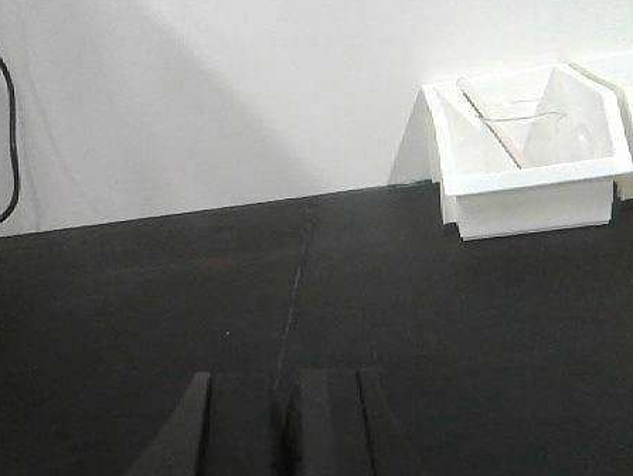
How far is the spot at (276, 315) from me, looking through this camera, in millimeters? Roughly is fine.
580
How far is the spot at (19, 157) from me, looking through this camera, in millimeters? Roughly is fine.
879
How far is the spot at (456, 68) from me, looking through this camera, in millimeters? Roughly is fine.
810
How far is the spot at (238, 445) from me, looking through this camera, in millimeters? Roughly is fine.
94
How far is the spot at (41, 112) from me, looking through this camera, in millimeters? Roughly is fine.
856
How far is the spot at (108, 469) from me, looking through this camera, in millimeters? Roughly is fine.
423
